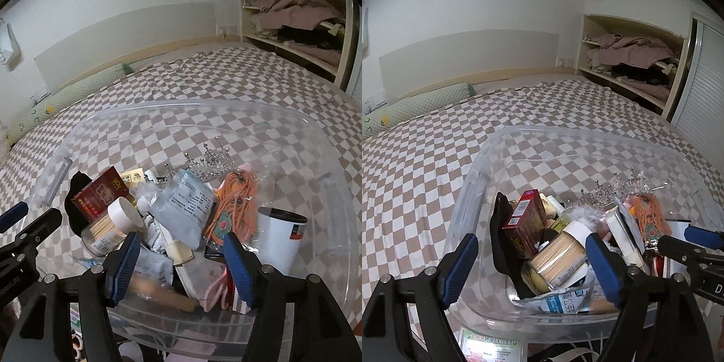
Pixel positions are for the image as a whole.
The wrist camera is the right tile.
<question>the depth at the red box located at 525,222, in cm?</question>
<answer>about 20.5cm</answer>
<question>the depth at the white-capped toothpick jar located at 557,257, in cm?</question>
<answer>about 18.3cm</answer>
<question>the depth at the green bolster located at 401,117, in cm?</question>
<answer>about 59.9cm</answer>
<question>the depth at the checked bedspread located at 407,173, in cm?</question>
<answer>about 40.9cm</answer>
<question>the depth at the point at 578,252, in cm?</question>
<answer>about 18.3cm</answer>
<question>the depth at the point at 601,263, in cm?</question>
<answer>about 8.4cm</answer>
